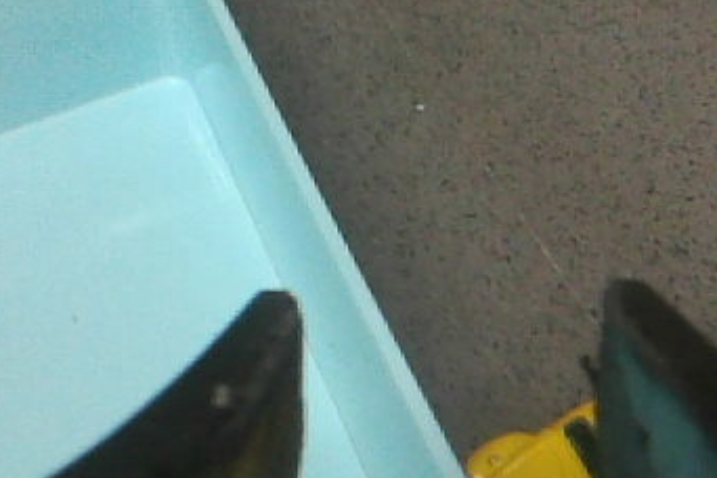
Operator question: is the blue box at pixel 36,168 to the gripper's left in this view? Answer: Yes
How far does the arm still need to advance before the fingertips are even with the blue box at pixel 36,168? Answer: Approx. 26 cm
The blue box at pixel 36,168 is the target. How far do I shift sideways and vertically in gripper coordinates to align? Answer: Left 15 cm, then down 8 cm
